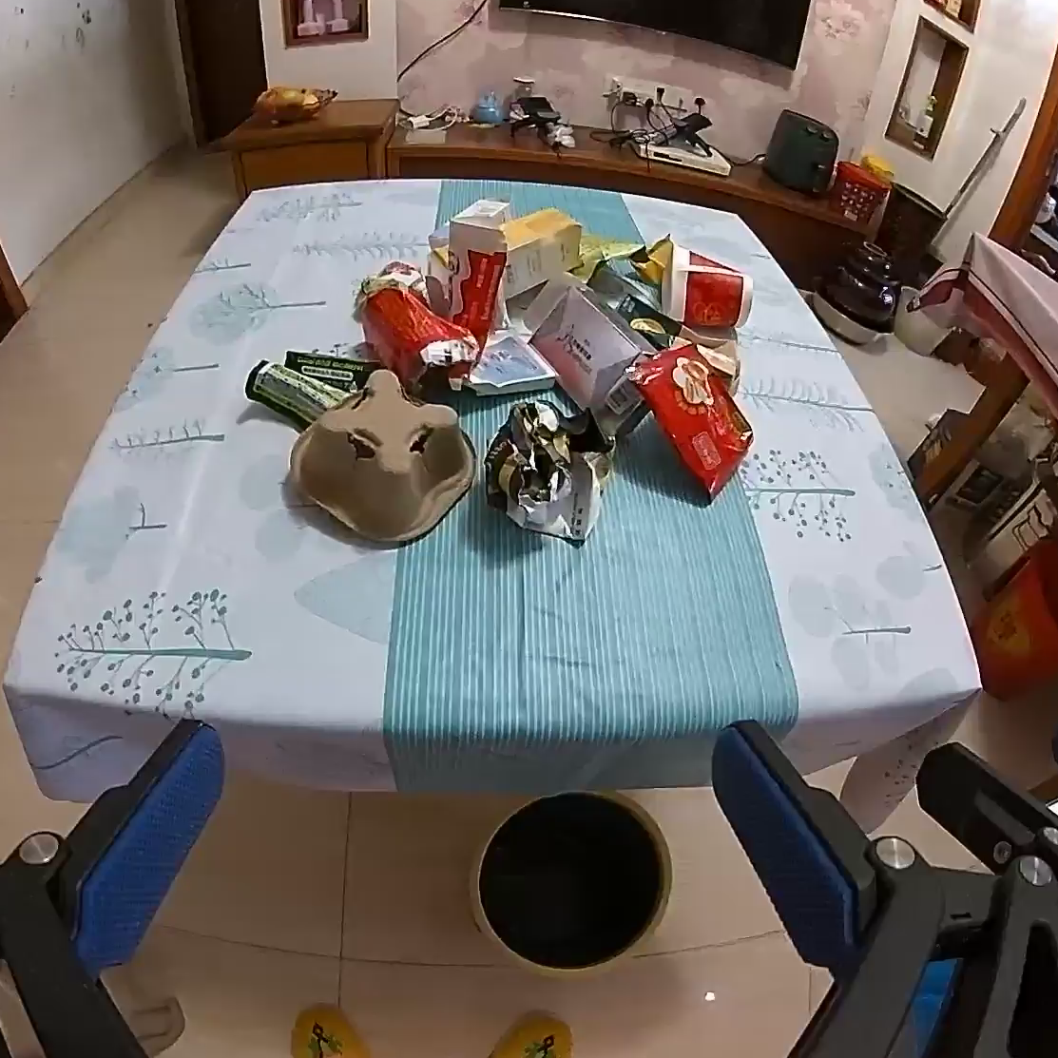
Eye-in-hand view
[request] Drawing a vertical divider line midway between the brown moulded-pulp cup carrier and the crumpled silver foil wrapper seen at (x=550, y=474), which side of it is the crumpled silver foil wrapper seen at (x=550, y=474) on, right or left?
[reply] right
[request] If crop_x is updated from the brown moulded-pulp cup carrier's center x to the flat red plastic packet seen at (x=698, y=417)'s center x, does the crop move toward the right or left?
[reply] right
[request] Should I tell a person facing the camera to turn to their right from the crumpled red wrapper seen at (x=413, y=327) to find the flat red plastic packet seen at (x=698, y=417)?
[reply] no
